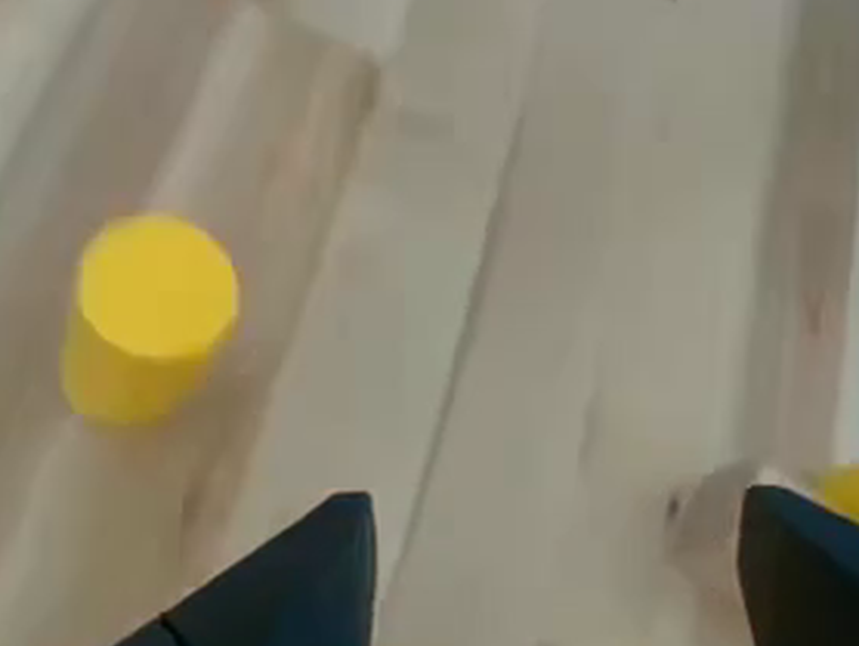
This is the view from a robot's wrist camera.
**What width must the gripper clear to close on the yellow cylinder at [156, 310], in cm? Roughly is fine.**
About 3 centimetres, judging by the image.

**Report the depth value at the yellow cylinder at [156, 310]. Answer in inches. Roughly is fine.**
Close to 7 inches.

